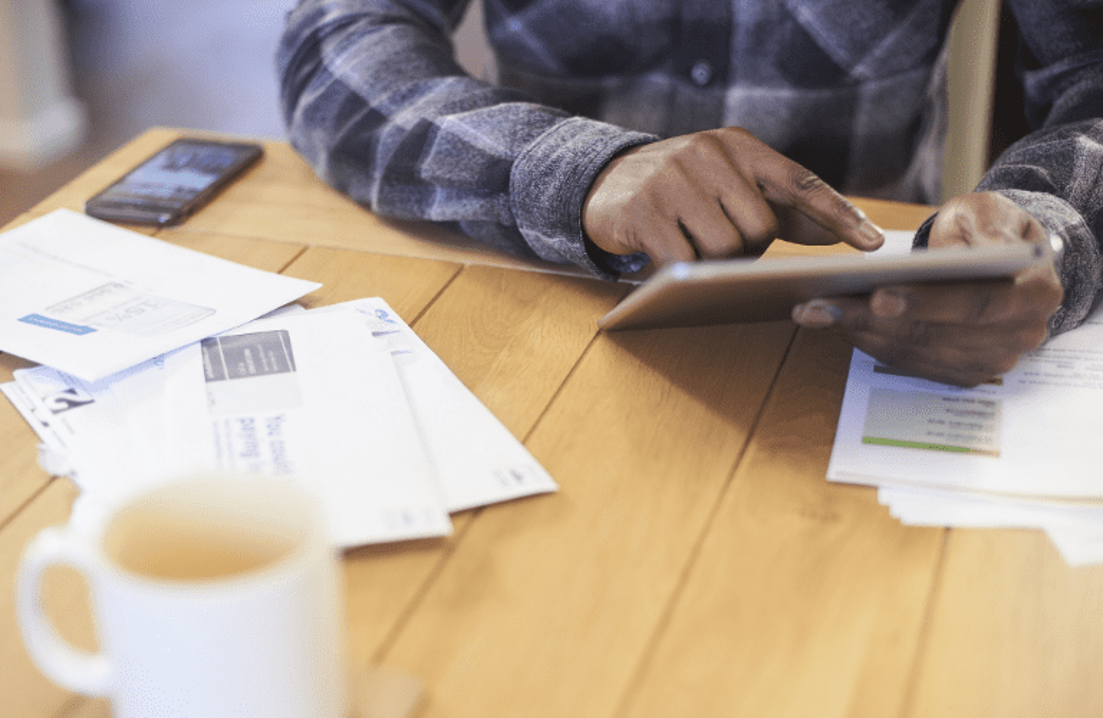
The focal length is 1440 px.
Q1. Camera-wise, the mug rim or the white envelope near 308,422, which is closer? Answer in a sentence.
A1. Pretty sure it's the mug rim.

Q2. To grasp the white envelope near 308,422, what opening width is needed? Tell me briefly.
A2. Approximately 8.9 centimetres.

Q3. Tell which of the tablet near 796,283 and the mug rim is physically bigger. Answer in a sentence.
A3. The bigger one is the tablet.

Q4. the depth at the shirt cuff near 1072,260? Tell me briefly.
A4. Approximately 85.2 centimetres.

